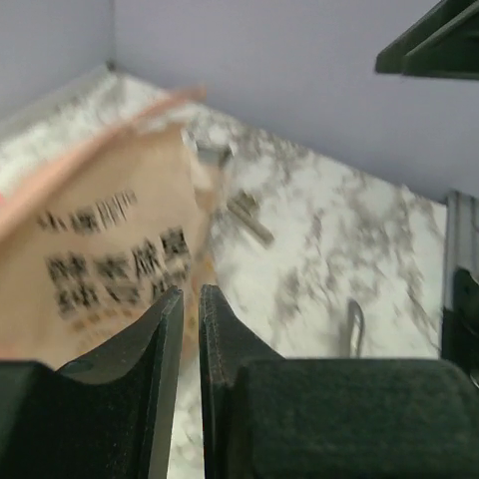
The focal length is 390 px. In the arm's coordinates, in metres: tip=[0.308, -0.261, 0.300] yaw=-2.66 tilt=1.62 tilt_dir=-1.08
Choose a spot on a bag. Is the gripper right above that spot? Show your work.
Bag: at (105, 229)
Going straight down, the gripper lands at: (151, 474)
Error right in the image ≈ -0.047 m
Error up in the image ≈ 0.080 m
Image right, in the arm's axes = (cos(yaw), sin(yaw)) = (cos(-2.66), sin(-2.66)) = (-0.886, -0.463)
Image up, in the arm's axes = (-sin(yaw), cos(yaw)) = (0.463, -0.886)
Move = error right · image right + error up · image up = -0.047 · (-0.886, -0.463) + 0.080 · (0.463, -0.886) = (0.079, -0.049) m
Target = tip + move = (0.308, -0.261) + (0.079, -0.049) = (0.387, -0.310) m
Length of the move = √(0.079² + (-0.049)²) = 0.093 m
Lined up (within 0.02 m)? 0.093 ≥ 0.02, so no
